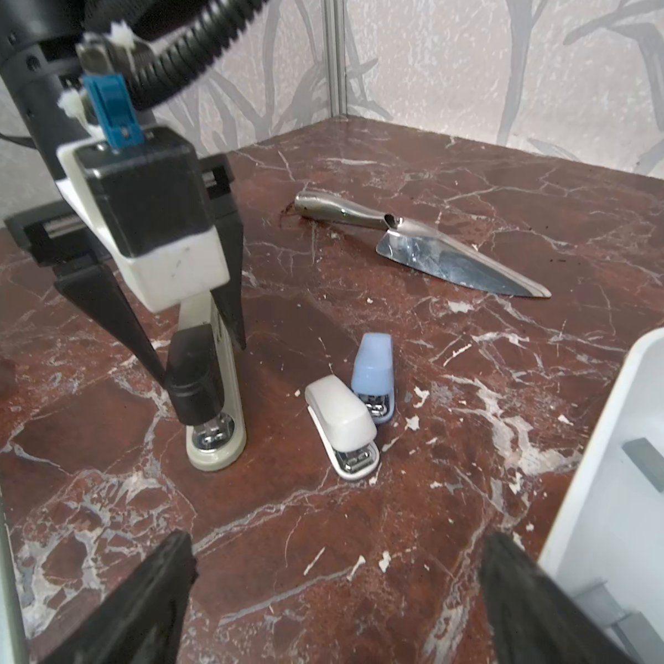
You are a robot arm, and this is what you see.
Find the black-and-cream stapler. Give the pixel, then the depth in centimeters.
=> (197, 380), 20.7 centimeters
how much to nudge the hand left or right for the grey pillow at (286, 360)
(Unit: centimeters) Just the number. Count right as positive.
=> Not in the image
